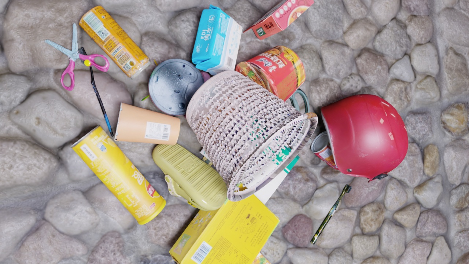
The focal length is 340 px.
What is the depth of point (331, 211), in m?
0.887
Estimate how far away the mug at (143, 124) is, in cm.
69.2
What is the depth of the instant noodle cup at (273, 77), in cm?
75.8
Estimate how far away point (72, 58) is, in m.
0.653
